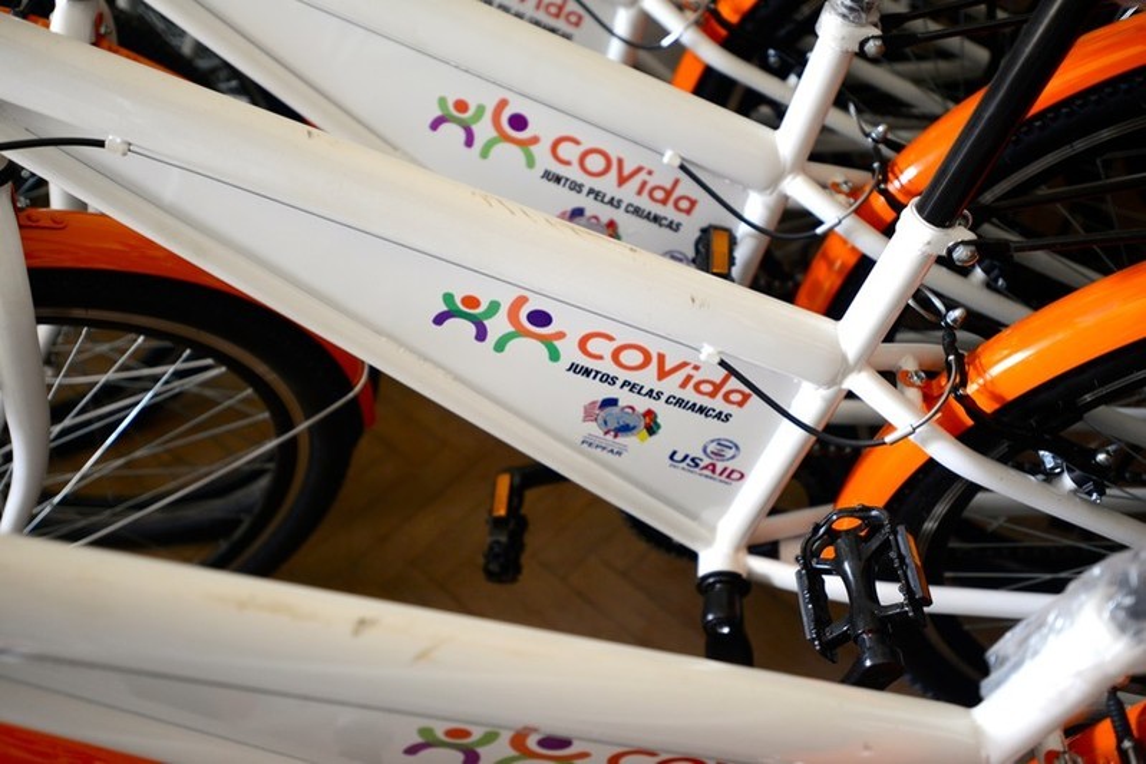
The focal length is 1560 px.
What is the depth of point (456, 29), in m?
1.109
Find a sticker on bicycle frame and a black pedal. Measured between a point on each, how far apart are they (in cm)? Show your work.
Sticker on bicycle frame: pixel (595, 354), depth ≈ 104.1 cm
Black pedal: pixel (858, 574), depth ≈ 96.2 cm
Difference across the image ≈ 21.1 cm
Depth difference = 104.1 - 96.2 = 7.9 cm
Total distance = sqrt(difference across the image^2 + depth difference^2) = sqrt(21.1^2 + 7.9^2) = 22.5 cm
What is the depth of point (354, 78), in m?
1.177
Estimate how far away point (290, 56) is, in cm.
117.7
